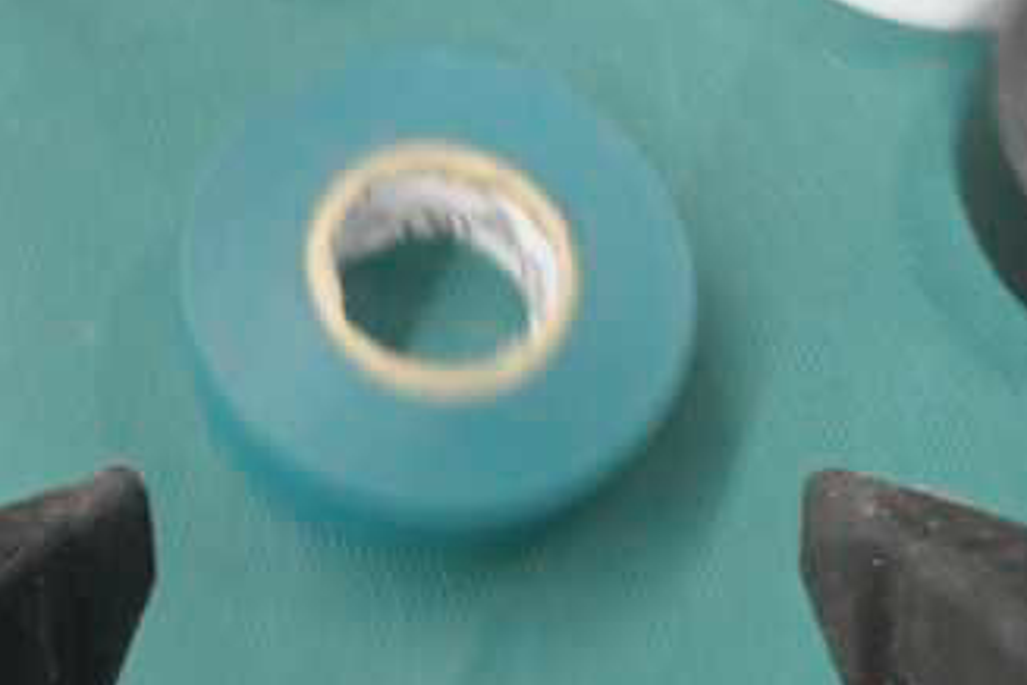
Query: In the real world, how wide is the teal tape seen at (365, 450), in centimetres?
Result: 7.1
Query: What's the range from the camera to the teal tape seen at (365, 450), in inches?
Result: 10.6
